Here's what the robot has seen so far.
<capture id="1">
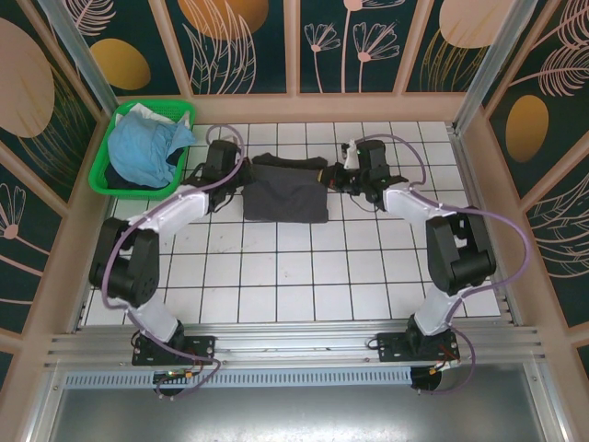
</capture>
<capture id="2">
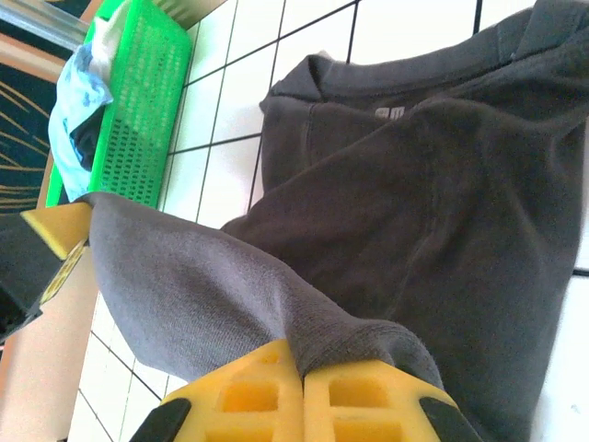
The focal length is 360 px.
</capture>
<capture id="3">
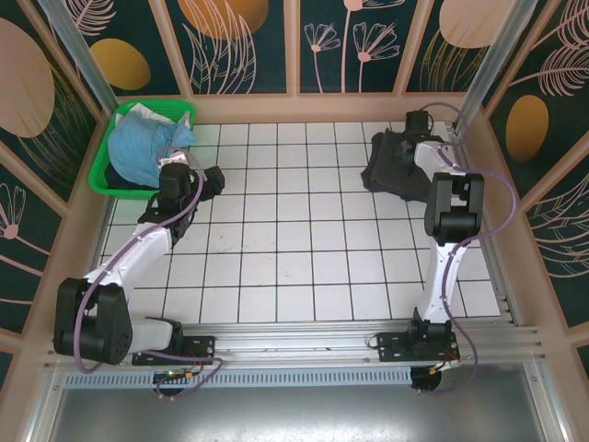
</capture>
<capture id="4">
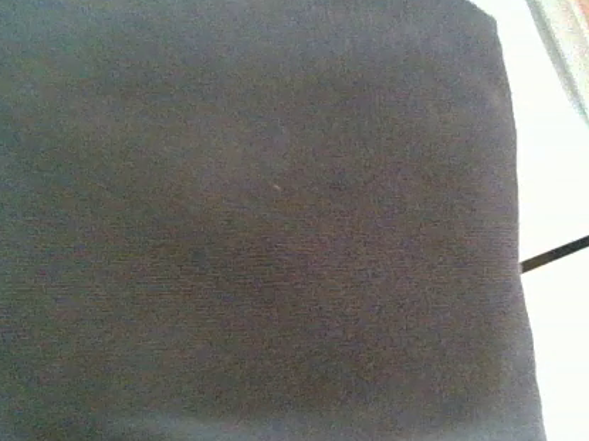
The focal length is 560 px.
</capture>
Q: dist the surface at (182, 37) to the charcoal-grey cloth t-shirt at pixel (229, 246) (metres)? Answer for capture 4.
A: 0.066
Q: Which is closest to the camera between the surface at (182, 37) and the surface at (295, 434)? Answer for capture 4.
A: surface at (295, 434)
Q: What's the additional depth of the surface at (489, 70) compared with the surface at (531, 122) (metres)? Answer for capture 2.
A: 0.033
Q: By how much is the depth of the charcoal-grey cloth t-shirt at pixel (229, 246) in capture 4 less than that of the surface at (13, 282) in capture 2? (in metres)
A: 0.038
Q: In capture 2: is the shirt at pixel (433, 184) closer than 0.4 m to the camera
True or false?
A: True.
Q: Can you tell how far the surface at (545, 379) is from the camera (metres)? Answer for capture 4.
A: 0.171
